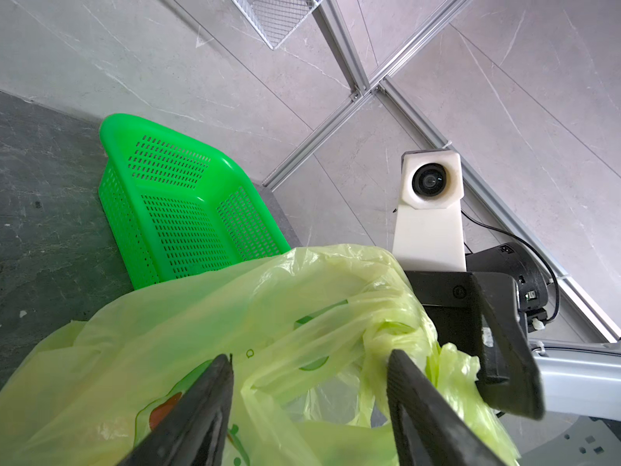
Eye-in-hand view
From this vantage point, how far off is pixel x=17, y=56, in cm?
About 32.5 cm.

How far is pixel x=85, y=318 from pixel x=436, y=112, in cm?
About 83.3 cm.

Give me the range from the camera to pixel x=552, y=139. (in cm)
About 60.7 cm.

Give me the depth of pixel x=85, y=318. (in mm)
About 265 mm.

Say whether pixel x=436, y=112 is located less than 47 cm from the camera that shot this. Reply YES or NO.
NO.

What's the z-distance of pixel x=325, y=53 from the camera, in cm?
About 61.1 cm.

